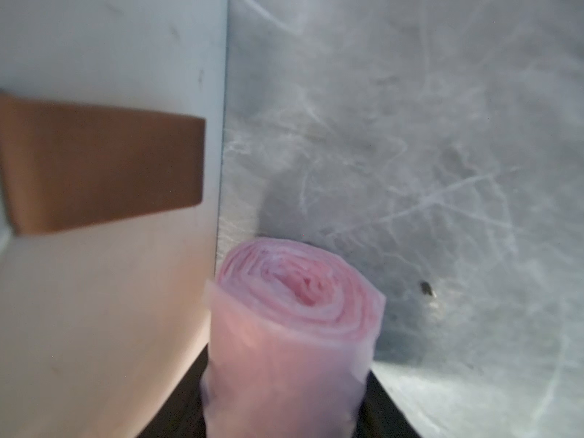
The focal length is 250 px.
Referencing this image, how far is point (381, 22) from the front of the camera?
0.069 m

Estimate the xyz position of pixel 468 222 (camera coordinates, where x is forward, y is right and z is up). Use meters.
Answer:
(0.078, 0.053, -0.001)

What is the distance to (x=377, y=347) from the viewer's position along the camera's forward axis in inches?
3.84

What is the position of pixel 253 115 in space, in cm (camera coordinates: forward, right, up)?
(8.5, -1.4, 3.4)

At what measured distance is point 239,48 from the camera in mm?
80

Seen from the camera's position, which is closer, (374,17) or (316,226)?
(374,17)

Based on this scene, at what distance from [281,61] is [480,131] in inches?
2.41

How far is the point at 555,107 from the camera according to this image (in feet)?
0.216

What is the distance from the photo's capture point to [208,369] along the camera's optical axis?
6.8 centimetres

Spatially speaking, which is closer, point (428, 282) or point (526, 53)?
point (526, 53)

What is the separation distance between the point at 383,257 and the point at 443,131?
40mm

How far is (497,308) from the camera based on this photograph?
8.3 cm

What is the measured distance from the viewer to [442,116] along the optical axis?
7.2 centimetres

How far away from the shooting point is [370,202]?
8.3 centimetres

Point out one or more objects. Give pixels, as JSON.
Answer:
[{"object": "pink roll", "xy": [295, 322]}]

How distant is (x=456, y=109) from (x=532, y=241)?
0.138 ft

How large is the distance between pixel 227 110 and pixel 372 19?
0.052m
